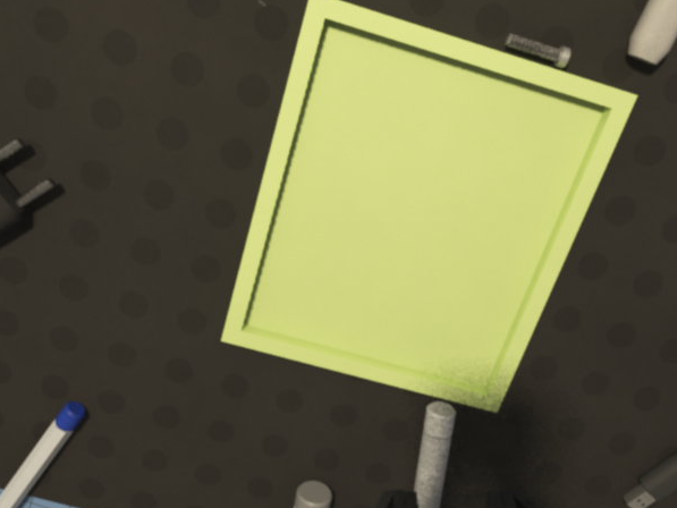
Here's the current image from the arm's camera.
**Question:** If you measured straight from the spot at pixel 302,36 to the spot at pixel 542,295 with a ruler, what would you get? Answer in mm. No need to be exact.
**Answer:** 146 mm.

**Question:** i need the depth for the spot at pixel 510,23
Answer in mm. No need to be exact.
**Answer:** 249 mm.

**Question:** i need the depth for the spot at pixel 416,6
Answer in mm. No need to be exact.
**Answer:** 248 mm.

